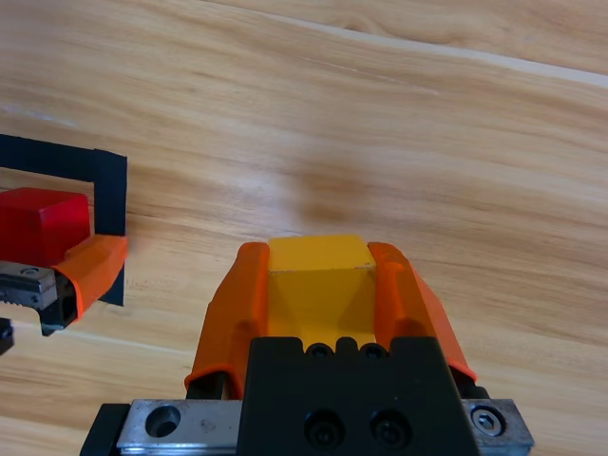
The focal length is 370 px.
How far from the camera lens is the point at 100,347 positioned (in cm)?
26.4

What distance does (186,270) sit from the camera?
0.789 feet

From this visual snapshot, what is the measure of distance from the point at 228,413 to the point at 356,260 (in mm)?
72

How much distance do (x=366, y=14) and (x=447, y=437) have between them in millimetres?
193

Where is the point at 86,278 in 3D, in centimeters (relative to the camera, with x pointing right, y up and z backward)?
(-10.9, -2.1, -18.5)

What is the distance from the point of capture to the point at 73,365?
0.887 ft

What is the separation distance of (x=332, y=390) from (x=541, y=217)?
20.4 centimetres

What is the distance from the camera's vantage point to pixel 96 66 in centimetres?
20.3

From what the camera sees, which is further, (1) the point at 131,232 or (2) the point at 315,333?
(1) the point at 131,232

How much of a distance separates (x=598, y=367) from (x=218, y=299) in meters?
0.275

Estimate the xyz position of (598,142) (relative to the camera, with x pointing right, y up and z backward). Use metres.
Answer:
(0.162, 0.052, -0.203)

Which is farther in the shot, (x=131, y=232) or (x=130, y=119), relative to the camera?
(x=131, y=232)

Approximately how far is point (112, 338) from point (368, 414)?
0.811 ft

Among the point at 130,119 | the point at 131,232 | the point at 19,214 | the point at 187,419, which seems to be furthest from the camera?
the point at 131,232

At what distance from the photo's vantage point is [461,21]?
7.36 inches

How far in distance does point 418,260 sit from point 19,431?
0.335 metres

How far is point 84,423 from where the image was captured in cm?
28.8

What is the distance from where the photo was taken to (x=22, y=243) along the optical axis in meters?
0.193

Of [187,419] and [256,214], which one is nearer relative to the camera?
[187,419]

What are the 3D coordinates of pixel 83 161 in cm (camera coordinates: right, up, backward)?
(-13.2, 4.4, -22.0)

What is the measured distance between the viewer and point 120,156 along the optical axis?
0.218 metres

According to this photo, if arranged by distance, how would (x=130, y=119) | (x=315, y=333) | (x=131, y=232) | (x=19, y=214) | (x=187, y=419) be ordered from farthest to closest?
(x=131, y=232), (x=130, y=119), (x=19, y=214), (x=315, y=333), (x=187, y=419)

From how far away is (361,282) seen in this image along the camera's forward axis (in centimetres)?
13.0
